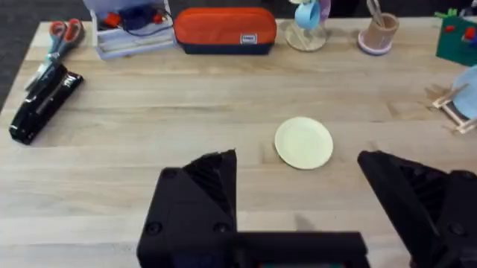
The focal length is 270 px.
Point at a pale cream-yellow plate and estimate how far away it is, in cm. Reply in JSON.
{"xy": [305, 143], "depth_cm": 54.3}
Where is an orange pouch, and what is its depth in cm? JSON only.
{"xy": [223, 30], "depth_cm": 60.5}
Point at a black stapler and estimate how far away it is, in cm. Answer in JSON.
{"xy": [41, 104], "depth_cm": 55.0}
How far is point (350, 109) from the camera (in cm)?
58.4
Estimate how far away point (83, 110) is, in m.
0.583
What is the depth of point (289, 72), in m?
0.629
